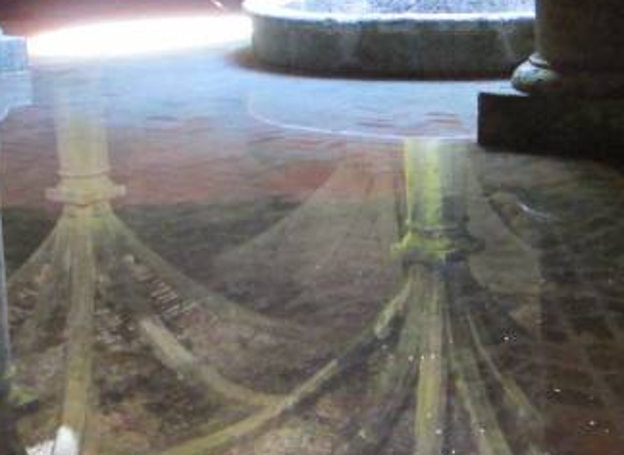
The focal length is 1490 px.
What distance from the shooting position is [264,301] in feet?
15.4

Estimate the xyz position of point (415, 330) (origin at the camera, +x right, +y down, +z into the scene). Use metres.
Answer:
(0.30, 0.30, 4.27)

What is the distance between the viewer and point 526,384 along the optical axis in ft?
12.4

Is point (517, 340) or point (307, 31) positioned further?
point (307, 31)

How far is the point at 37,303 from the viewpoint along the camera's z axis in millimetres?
4721

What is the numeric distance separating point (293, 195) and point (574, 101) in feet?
4.76

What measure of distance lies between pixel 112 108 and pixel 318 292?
4085 mm

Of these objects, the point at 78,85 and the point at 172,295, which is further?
the point at 78,85

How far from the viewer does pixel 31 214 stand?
5.92m

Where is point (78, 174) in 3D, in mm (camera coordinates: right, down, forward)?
(-1046, -237, 6702)

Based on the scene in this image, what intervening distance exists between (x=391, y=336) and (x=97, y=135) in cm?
378

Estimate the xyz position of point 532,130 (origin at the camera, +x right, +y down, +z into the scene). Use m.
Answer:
(1.01, -0.44, 6.79)

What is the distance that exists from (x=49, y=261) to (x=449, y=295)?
1.48 metres

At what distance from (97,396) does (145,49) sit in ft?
25.6

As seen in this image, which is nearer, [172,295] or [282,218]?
[172,295]

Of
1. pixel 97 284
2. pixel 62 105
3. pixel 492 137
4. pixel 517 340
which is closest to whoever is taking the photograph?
pixel 517 340

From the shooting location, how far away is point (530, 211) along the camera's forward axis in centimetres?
566

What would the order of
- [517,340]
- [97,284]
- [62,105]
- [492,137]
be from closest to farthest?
1. [517,340]
2. [97,284]
3. [492,137]
4. [62,105]

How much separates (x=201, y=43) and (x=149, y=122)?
374cm

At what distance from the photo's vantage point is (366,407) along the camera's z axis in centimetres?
370

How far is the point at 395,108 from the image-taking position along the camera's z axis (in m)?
8.21

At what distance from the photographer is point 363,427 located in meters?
3.57

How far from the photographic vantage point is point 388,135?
24.2 feet
